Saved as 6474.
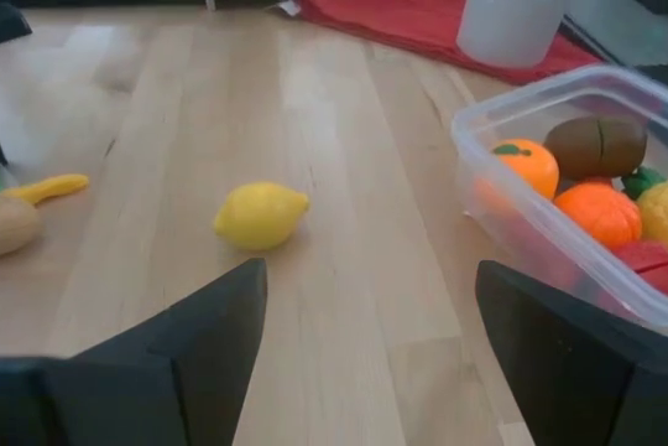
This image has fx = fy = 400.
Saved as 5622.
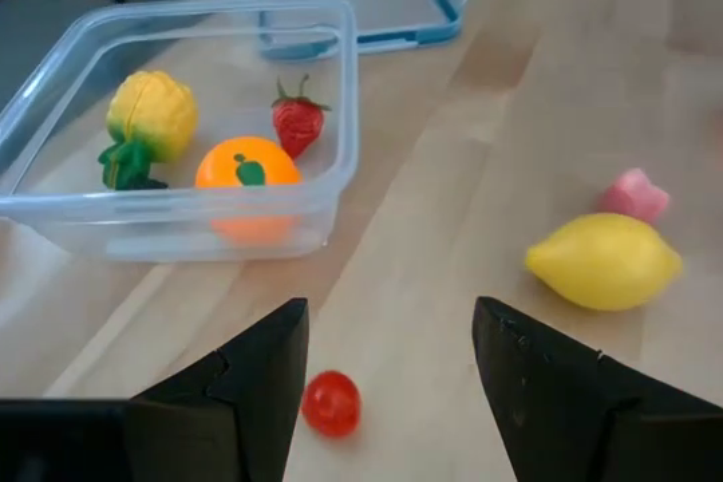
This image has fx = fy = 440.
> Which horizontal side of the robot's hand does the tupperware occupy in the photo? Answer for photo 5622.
left
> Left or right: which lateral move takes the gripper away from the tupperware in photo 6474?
left
